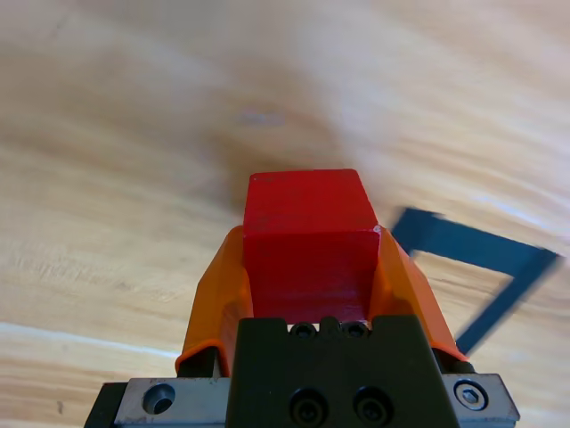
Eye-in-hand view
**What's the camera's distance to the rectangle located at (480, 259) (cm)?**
18.4 centimetres

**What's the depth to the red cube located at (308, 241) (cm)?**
10.5 centimetres

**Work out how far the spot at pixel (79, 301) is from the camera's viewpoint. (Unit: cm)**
17.8 centimetres

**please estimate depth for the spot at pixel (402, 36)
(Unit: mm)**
125 millimetres

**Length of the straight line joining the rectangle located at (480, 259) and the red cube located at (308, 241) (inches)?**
5.0 inches

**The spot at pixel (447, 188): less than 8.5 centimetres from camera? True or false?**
false

